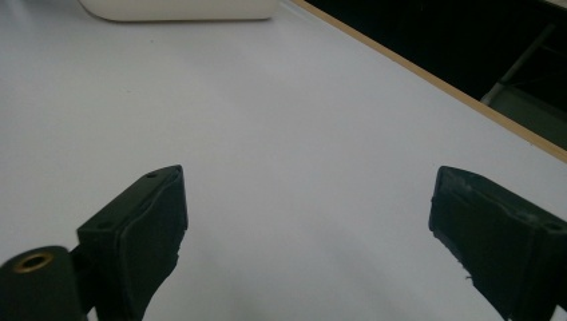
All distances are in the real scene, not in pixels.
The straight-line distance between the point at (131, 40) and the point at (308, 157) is twenty-one centimetres.
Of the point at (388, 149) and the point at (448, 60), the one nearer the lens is the point at (388, 149).
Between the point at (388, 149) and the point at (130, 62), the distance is twenty-four centimetres.
